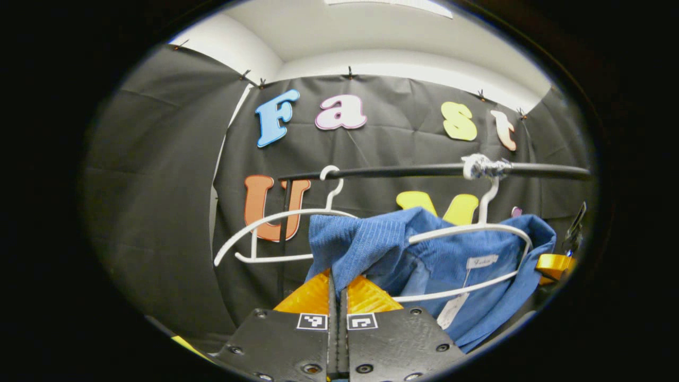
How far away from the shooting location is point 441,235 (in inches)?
5.40

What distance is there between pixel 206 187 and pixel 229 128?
0.361m

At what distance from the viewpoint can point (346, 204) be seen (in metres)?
0.588

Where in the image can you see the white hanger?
(467, 228)

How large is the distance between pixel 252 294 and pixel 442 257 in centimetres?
86.8

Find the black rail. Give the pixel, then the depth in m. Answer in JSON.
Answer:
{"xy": [403, 171], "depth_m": 0.207}

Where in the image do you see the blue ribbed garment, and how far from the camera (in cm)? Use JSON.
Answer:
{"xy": [424, 254], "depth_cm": 14.5}

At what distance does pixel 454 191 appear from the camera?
0.509 metres

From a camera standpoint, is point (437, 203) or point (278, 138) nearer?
point (437, 203)

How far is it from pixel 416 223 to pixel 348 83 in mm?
849

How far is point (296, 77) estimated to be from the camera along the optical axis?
738mm

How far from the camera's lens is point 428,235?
140 mm

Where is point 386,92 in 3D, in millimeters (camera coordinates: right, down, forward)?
(225, -548, 637)

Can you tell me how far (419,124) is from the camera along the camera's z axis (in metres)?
0.584

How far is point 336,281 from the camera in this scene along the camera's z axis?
10.9 cm

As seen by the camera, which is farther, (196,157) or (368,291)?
(196,157)

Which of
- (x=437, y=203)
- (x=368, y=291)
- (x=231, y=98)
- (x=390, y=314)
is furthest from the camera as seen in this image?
(x=231, y=98)

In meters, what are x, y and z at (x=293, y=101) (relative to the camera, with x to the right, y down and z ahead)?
(-0.219, -0.513, 0.681)

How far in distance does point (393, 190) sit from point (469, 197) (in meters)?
0.293

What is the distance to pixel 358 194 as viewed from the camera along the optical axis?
1.915 feet

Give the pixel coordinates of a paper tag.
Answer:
(451, 313)
